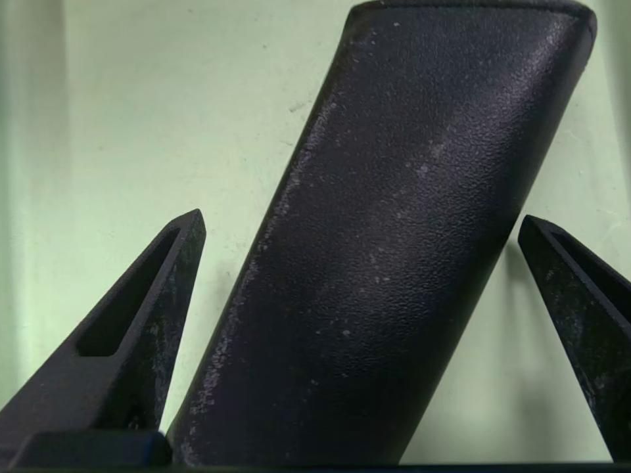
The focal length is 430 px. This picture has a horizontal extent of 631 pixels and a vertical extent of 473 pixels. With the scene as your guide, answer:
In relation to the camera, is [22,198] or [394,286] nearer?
[394,286]

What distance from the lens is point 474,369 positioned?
0.452 feet

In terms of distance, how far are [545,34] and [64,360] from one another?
12.5 cm

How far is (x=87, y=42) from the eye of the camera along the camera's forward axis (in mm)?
202

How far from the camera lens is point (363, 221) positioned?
11.4 cm

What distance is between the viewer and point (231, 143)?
0.173 metres

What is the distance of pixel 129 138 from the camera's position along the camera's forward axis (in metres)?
0.190

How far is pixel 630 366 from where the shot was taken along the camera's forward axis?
7.6cm

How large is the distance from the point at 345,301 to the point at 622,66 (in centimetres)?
11.4

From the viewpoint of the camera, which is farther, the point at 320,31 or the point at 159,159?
the point at 159,159

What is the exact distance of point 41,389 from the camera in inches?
2.74

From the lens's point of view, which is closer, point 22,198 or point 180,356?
point 180,356

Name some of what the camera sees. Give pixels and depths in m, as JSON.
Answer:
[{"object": "black case", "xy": [386, 249], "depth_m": 0.110}]

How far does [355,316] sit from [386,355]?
1.3cm

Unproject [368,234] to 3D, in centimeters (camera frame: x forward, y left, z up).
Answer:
(11.3, -1.4, 0.0)

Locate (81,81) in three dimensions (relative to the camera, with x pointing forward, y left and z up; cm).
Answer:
(20.2, 10.9, 7.3)

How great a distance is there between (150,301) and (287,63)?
0.115 m

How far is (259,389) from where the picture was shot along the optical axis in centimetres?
12.4
